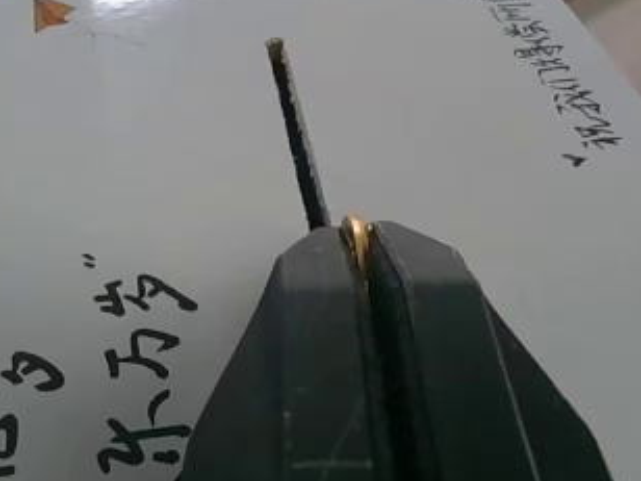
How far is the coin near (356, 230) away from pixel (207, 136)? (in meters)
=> About 0.040 m.
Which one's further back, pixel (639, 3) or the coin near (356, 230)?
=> Pixel (639, 3) is further away.
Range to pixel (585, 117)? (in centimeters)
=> Roughly 14.4 cm from the viewpoint.
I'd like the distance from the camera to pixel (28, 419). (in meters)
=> 0.096 m or so.
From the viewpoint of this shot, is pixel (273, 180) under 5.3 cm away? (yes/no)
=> no
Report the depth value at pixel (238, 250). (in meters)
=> Around 0.116 m.
